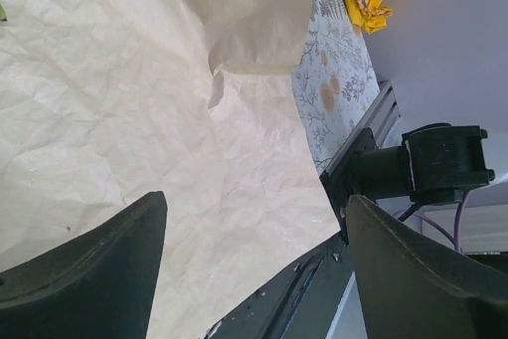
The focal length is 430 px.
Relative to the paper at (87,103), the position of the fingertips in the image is lower.
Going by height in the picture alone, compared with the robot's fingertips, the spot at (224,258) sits lower.
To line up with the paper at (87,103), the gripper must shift left.
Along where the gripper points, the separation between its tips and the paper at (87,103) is 9 cm.
